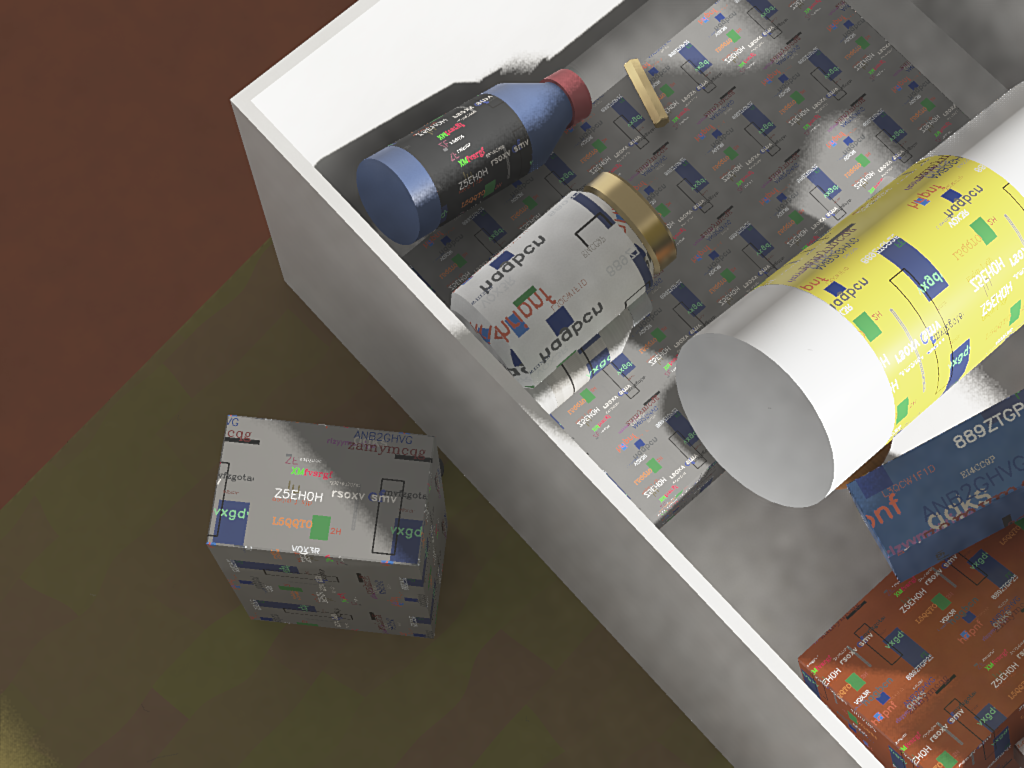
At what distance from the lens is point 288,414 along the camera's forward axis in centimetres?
109.2

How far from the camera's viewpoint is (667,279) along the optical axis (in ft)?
3.455

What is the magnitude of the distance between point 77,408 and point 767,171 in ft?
3.736

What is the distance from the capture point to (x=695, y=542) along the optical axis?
1.063 m

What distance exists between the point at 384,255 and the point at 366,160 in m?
0.132

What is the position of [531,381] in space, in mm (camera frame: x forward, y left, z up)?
(952, -9, 1)

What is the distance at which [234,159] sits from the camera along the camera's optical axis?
6.992ft

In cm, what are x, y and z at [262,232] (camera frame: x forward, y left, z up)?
(210.2, 26.7, 16.2)

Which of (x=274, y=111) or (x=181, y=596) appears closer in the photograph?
(x=274, y=111)

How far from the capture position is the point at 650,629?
96.0cm

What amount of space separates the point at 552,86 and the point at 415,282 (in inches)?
8.63

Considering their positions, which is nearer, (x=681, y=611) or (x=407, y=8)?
(x=681, y=611)

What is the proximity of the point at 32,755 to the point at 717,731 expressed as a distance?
35.8cm

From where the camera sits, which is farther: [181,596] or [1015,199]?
[181,596]

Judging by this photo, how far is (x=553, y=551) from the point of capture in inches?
40.28

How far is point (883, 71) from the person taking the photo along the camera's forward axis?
1.094 meters

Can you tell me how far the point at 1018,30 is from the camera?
110.3 centimetres

